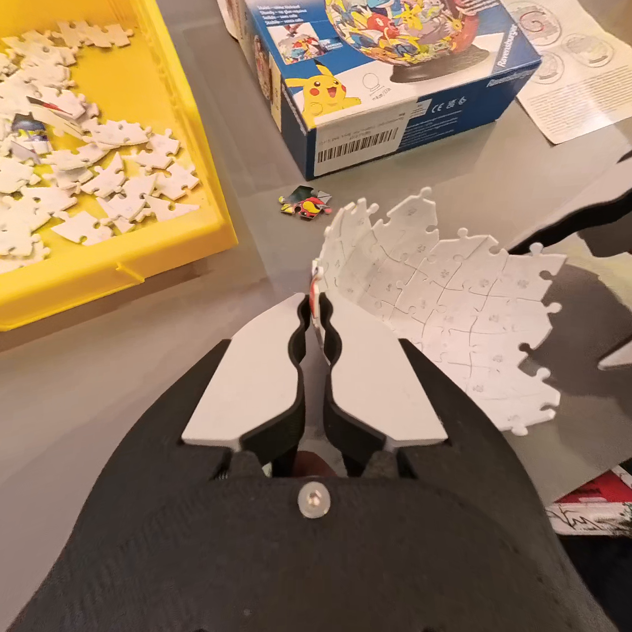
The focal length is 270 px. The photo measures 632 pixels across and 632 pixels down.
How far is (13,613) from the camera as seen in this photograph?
141 millimetres

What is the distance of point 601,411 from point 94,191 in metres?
0.399

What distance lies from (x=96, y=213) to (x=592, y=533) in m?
0.400

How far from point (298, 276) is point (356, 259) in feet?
0.197

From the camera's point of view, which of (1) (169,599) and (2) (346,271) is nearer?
(1) (169,599)

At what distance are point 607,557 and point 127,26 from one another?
21.82 inches

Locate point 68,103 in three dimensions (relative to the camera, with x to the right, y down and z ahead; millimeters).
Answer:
(-198, -170, 212)

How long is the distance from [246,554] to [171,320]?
0.171 metres

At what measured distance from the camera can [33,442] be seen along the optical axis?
0.531 feet

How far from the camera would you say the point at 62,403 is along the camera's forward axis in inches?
6.62

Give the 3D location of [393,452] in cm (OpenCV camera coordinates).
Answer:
(1.8, 3.1, 6.1)

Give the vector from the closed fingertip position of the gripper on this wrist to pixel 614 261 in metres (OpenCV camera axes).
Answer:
(0.240, -0.033, 0.071)

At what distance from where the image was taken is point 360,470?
16.5cm

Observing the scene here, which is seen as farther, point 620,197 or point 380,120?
point 380,120

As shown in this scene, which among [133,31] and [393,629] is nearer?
[393,629]

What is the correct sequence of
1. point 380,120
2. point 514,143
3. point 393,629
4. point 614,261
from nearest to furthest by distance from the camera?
point 393,629, point 380,120, point 614,261, point 514,143

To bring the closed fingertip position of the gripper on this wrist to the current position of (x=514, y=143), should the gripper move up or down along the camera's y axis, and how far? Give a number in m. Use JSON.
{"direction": "up", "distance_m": 0.146}

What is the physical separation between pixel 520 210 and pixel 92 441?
0.355 metres

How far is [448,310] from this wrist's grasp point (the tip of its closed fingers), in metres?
0.085

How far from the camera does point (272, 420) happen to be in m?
0.067

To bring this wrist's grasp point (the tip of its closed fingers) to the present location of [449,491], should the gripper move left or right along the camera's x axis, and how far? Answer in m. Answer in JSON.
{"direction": "right", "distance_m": 0.027}

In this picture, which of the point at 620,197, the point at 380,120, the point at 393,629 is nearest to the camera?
the point at 393,629

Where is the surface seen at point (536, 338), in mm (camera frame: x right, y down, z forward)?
(118, 12, 142)

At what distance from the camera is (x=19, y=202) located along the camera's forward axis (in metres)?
0.190

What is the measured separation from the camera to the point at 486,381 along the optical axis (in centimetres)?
14.3

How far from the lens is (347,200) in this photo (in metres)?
0.216

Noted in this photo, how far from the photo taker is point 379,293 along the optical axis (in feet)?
0.543
